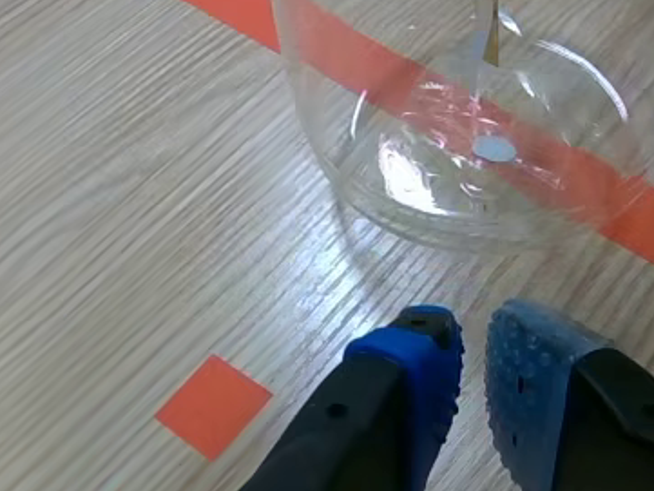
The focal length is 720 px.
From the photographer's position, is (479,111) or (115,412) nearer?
(115,412)

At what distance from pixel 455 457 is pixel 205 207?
0.322ft

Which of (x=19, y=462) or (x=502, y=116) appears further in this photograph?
(x=502, y=116)

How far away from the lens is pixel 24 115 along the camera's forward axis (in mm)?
240

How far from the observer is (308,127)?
0.688ft

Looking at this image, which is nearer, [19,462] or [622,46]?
[19,462]

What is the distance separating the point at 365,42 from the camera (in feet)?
0.740

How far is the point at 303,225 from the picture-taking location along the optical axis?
19.0cm

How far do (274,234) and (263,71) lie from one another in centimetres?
6.2

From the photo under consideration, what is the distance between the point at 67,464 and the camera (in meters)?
0.167

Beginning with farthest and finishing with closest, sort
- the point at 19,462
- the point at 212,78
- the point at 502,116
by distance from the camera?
the point at 212,78 → the point at 502,116 → the point at 19,462

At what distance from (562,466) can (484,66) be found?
13.7 centimetres

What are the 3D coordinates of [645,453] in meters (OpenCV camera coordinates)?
(0.037, 0.024, 0.077)

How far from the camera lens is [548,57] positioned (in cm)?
20.2

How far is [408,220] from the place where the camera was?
0.599 ft

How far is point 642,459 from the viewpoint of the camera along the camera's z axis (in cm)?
7.7

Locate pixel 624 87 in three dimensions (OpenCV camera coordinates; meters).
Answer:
(0.082, -0.044, 0.191)

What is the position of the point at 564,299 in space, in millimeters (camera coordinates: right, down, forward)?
(55, 13, 161)

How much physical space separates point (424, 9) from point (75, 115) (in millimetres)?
113

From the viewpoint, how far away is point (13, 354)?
0.616 feet

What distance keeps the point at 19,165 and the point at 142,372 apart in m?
0.088

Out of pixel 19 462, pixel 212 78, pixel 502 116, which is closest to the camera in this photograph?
pixel 19 462

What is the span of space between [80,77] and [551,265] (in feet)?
0.538
